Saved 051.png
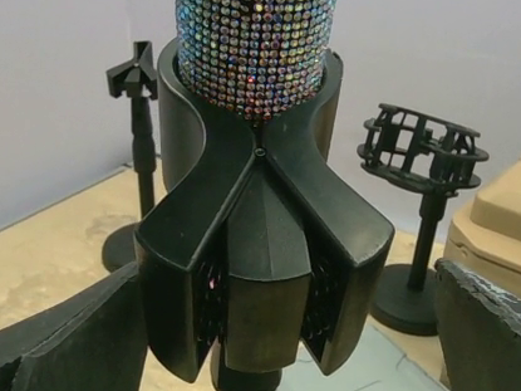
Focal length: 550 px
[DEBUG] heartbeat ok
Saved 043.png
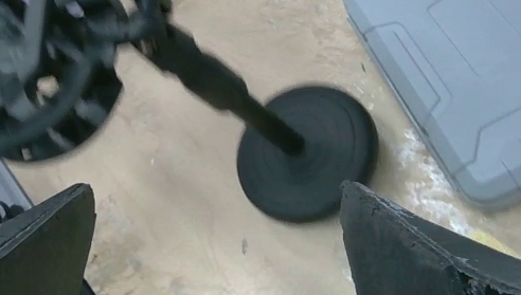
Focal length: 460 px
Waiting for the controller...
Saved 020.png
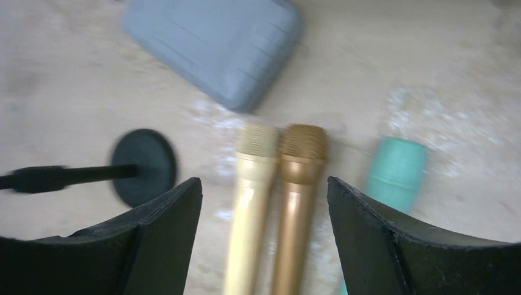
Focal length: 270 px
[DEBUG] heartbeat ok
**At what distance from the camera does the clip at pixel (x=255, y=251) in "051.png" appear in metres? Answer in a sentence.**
From the lens, the clip at pixel (x=255, y=251) in "051.png" is about 0.10 m away.

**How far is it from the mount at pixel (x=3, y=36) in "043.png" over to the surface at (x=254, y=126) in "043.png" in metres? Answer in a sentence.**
Measured point to point, the mount at pixel (x=3, y=36) in "043.png" and the surface at (x=254, y=126) in "043.png" are 0.15 m apart.

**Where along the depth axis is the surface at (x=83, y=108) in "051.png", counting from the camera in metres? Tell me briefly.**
The depth of the surface at (x=83, y=108) in "051.png" is 0.83 m.

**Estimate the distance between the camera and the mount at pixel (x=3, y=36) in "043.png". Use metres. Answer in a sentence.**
The distance between the camera and the mount at pixel (x=3, y=36) in "043.png" comes out to 0.22 m.

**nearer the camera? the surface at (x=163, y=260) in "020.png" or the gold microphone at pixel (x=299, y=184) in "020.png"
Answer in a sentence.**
The surface at (x=163, y=260) in "020.png" and the gold microphone at pixel (x=299, y=184) in "020.png" differ in depth, and the closer of them is the surface at (x=163, y=260) in "020.png".

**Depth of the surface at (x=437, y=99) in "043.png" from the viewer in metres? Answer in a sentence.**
In camera coordinates, the surface at (x=437, y=99) in "043.png" has a depth of 0.30 m.

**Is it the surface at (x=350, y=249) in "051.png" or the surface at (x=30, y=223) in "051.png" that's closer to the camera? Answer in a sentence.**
Between the surface at (x=350, y=249) in "051.png" and the surface at (x=30, y=223) in "051.png", the one more in the foreground is the surface at (x=350, y=249) in "051.png".

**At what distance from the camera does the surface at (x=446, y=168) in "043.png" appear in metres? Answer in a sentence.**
Looking through the camera, the surface at (x=446, y=168) in "043.png" is about 0.29 m away.

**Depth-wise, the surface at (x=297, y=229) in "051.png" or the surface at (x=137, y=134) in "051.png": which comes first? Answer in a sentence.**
Of the two, the surface at (x=297, y=229) in "051.png" and the surface at (x=137, y=134) in "051.png", the one nearest the camera is the surface at (x=297, y=229) in "051.png".

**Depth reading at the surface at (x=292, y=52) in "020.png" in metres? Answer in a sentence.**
From the lens, the surface at (x=292, y=52) in "020.png" is about 0.29 m away.

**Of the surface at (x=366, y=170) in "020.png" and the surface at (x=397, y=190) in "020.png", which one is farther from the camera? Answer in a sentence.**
Of the surface at (x=397, y=190) in "020.png" and the surface at (x=366, y=170) in "020.png", the one farther from the camera is the surface at (x=366, y=170) in "020.png".

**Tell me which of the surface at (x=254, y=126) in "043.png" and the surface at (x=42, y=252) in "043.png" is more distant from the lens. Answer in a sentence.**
Between the surface at (x=254, y=126) in "043.png" and the surface at (x=42, y=252) in "043.png", the more distant from the lens is the surface at (x=254, y=126) in "043.png".

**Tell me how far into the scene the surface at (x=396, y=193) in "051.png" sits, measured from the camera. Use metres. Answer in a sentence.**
Seen from the camera, the surface at (x=396, y=193) in "051.png" lies at a depth of 0.73 m.

